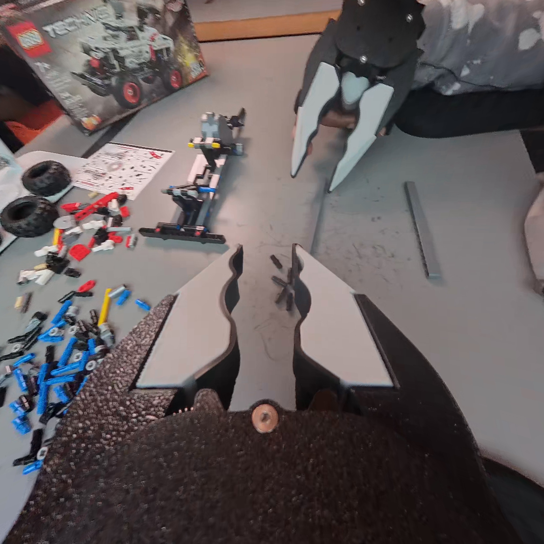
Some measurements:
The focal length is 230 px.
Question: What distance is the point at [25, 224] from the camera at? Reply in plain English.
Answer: Close to 10.5 inches.

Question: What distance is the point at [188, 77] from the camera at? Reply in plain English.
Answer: Close to 17.5 inches.

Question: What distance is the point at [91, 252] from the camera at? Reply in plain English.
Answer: Close to 10.4 inches.

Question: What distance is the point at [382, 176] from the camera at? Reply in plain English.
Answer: Close to 10.5 inches.

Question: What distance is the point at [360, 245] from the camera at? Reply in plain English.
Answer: Close to 8.8 inches.

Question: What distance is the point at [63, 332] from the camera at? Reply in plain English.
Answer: Close to 8.5 inches.

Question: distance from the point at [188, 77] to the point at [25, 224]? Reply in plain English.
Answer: ~15.4 inches

